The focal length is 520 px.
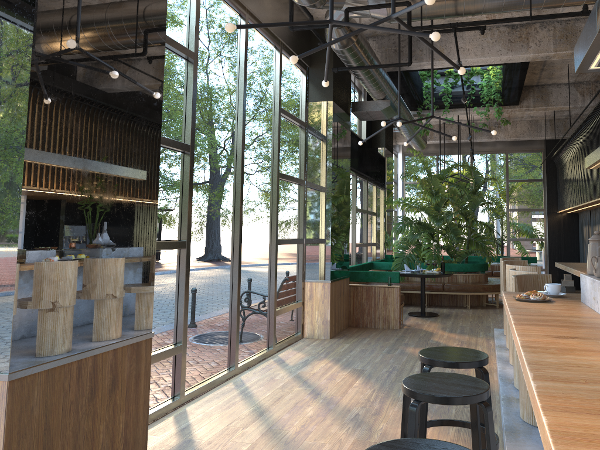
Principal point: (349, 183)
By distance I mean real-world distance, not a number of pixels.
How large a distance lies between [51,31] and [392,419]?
135 inches

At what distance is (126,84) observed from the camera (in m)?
3.08

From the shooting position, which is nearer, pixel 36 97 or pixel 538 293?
pixel 36 97

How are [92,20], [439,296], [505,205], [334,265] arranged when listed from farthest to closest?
[505,205] → [439,296] → [334,265] → [92,20]

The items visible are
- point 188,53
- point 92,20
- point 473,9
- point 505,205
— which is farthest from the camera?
point 505,205

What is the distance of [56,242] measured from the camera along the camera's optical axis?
2561 millimetres

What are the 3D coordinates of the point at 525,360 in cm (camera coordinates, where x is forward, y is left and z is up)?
(148, -50, -50)

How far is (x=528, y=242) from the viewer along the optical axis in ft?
46.8

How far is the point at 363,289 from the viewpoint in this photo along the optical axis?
7.96 metres

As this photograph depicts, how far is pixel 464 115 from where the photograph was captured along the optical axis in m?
13.3

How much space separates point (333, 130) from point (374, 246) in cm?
431

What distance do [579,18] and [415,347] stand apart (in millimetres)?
5037

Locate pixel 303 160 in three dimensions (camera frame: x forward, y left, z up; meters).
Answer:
(7.27, 0.64, 0.32)

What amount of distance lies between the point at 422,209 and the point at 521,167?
473 centimetres

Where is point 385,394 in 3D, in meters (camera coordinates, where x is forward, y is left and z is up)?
(4.59, -0.32, -1.86)

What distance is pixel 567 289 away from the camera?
13056mm

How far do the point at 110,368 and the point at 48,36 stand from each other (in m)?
1.80

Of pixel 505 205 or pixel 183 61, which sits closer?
pixel 183 61

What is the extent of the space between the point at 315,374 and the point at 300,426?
1.45m

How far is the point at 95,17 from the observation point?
2.84 metres

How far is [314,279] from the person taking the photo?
713cm

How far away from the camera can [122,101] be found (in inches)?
120

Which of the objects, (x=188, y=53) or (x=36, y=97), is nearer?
(x=36, y=97)
